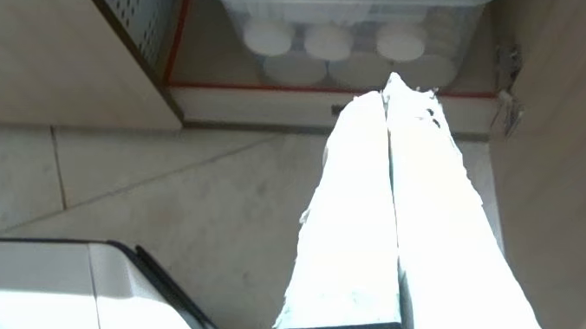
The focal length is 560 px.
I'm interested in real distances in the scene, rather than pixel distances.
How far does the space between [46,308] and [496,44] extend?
55.1cm

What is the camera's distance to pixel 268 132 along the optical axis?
0.807m

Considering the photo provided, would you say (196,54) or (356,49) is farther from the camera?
(196,54)

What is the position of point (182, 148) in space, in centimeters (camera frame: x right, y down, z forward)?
(-15.6, -2.3, 81.4)

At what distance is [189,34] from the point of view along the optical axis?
786mm

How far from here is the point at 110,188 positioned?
2.649 ft

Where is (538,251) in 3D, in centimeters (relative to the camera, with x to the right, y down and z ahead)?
(23.3, 8.3, 51.5)

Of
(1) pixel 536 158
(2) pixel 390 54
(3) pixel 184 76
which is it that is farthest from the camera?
(3) pixel 184 76

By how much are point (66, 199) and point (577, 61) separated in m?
0.682

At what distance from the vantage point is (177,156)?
811mm

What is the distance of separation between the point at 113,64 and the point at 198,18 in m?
0.219

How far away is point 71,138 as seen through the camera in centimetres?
83.9

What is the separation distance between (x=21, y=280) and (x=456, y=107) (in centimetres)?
49.6

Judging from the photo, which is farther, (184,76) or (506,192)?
(184,76)

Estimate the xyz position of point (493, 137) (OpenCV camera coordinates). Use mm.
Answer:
(251, -34, 679)

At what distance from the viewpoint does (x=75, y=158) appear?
0.829 m

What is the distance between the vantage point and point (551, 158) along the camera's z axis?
0.466 m

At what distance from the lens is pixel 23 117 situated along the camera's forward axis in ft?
2.538

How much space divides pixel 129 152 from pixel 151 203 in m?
0.085

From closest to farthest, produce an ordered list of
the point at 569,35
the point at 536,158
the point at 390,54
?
1. the point at 569,35
2. the point at 536,158
3. the point at 390,54

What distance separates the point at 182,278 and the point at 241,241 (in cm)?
9.0

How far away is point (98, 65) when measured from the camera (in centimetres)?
60.9

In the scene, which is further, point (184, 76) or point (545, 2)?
point (184, 76)
